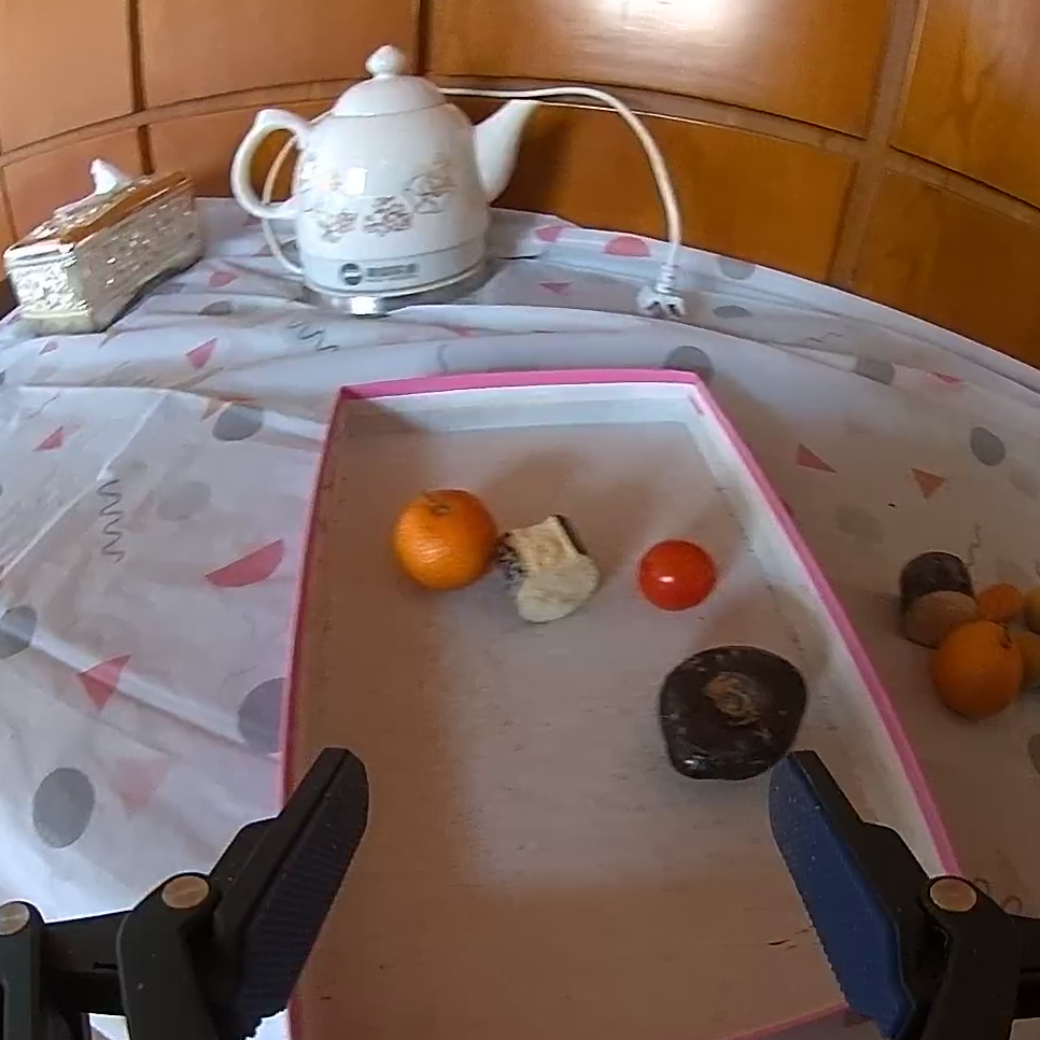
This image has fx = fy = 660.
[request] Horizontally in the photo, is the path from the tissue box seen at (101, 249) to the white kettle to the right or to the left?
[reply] right
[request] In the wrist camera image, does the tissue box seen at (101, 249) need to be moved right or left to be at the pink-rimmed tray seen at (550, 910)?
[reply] right
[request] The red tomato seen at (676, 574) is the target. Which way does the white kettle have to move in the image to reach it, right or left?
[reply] right
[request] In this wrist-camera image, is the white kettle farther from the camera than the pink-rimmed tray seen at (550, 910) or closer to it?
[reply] farther
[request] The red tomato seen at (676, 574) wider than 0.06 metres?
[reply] no
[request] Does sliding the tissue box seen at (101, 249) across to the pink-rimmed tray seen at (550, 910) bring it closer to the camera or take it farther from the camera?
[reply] closer
